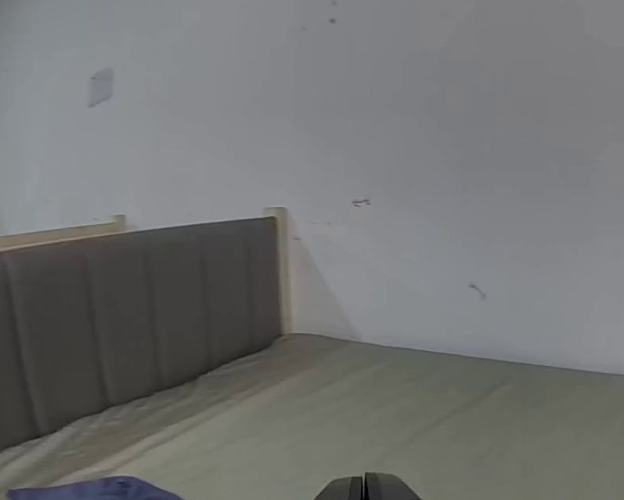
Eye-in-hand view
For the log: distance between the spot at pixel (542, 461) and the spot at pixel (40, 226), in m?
It comes to 2.896 metres.
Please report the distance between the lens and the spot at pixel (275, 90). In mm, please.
About 1355 millimetres.
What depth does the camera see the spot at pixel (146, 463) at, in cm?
Close to 64.0 centimetres.
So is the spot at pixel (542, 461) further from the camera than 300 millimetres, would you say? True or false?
True
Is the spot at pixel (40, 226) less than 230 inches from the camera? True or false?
True
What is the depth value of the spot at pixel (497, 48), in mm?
About 962 millimetres.
